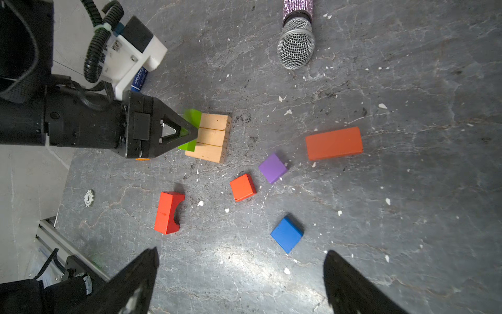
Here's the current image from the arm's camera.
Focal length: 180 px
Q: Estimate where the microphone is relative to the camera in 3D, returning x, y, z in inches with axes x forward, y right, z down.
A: 8.8, 2.8, -5.4
